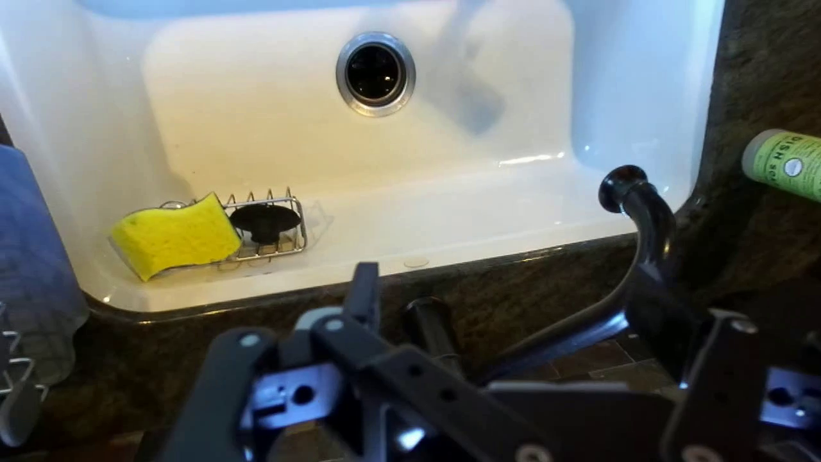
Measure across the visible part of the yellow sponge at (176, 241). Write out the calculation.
True span ≈ 6.7 cm
Opposite edges: (167, 208), (183, 265)
Apparent span = √((183 - 167)² + (265 - 208)²) = 59 px
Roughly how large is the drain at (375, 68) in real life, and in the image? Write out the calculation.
True span ≈ 11.2 cm
Opposite edges: (375, 32), (375, 116)
Apparent span = 116 - 32 = 84 px
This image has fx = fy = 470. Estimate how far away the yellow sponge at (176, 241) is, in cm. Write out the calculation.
Depth = focal length · true span / apparent span = 470 · 6.7 / 59 = 53.4 cm
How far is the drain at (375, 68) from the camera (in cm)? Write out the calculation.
Depth = focal length · true span / apparent span = 470 · 11.2 / 84 = 62.7 cm
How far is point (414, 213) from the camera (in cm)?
66.6
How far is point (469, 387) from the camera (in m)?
0.088
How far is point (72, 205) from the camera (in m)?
0.477
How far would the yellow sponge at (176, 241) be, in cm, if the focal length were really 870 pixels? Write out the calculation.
Depth = focal length · true span / apparent span = 870 · 6.7 / 59 = 98.8 cm
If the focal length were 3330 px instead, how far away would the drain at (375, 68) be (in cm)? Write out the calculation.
Depth = focal length · true span / apparent span = 3330 · 11.2 / 84 = 444.0 cm
